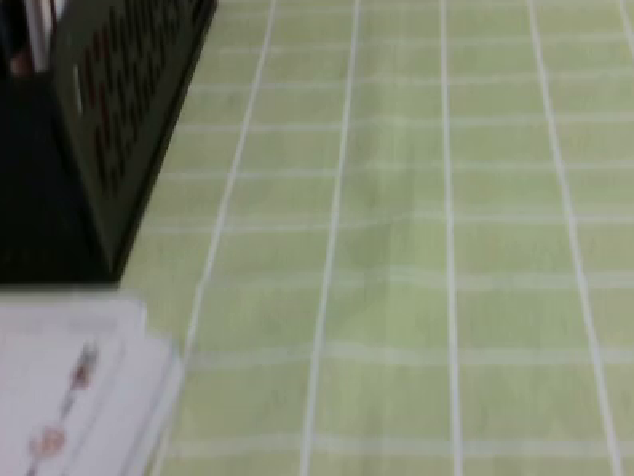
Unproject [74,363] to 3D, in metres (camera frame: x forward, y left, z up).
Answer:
(0.326, 0.081, -0.042)

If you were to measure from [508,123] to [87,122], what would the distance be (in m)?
0.194

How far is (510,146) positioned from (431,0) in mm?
148

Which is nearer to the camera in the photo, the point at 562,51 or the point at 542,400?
the point at 542,400

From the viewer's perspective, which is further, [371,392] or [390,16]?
[390,16]

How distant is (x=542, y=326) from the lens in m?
0.334

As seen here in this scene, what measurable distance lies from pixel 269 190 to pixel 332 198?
2.8 cm

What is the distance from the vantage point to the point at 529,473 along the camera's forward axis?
0.286m

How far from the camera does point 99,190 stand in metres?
0.347

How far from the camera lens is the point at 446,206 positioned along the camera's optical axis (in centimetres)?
39.2

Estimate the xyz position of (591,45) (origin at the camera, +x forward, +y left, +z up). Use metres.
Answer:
(0.489, -0.138, 0.096)

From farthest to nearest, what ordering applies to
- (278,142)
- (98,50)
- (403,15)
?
1. (403,15)
2. (278,142)
3. (98,50)

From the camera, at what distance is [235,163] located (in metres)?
0.427

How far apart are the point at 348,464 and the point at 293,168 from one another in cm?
16.4

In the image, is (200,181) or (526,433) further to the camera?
(200,181)

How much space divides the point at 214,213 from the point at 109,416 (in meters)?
0.117

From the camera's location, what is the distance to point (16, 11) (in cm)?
32.4

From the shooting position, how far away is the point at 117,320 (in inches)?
13.51

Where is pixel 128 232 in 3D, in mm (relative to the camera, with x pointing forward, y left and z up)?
(377, 73, 2)

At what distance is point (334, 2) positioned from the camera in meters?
0.547

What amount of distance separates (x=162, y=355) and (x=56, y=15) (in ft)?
0.383

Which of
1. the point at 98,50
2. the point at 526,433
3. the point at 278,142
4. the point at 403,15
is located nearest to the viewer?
the point at 526,433

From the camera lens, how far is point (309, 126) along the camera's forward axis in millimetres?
447
